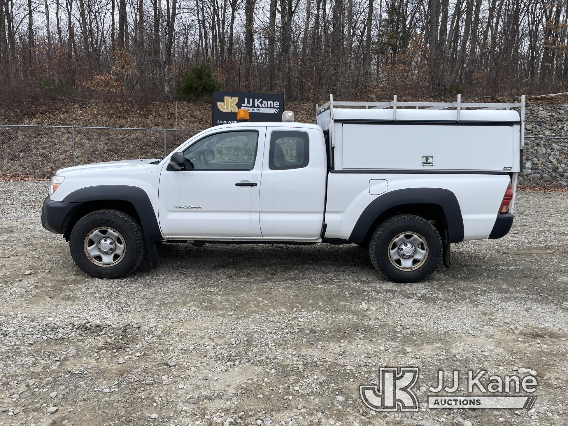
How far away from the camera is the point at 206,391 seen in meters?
3.14

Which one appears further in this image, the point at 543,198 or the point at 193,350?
the point at 543,198

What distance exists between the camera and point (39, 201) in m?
10.9

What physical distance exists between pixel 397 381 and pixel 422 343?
0.70 metres

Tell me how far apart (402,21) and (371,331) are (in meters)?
26.2

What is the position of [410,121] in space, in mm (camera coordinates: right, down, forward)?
(1492, -1082, 5194)

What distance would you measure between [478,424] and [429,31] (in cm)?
2433

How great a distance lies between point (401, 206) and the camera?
5370 mm

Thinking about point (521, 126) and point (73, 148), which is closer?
point (521, 126)

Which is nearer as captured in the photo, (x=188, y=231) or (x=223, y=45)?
(x=188, y=231)

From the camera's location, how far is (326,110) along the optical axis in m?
5.66

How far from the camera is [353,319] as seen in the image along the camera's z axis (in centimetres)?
438

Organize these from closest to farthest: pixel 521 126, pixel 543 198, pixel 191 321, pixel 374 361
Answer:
pixel 374 361, pixel 191 321, pixel 521 126, pixel 543 198

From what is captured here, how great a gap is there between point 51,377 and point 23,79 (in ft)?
70.8

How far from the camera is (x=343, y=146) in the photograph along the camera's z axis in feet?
17.2

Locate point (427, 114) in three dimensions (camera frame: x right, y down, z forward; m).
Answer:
(1.69, -1.17, 5.22)

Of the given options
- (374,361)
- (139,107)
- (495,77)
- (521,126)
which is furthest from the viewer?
(495,77)

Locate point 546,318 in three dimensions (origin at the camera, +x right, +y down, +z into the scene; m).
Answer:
(2.67, 1.07, 4.48)

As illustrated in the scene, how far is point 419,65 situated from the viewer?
2370 centimetres

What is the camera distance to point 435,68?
21.4m

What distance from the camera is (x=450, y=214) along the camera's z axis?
5238 mm

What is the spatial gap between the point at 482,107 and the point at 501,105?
0.26 metres

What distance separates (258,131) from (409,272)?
2.53 meters
